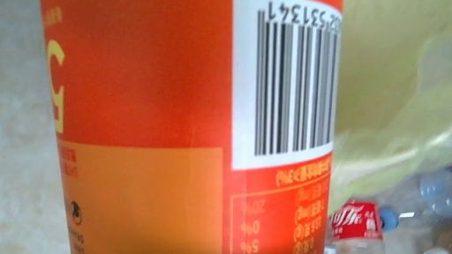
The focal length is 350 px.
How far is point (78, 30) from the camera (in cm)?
5.0
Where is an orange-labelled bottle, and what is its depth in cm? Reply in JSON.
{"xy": [187, 158], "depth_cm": 5.0}
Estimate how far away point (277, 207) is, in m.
0.055
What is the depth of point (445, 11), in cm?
23.7
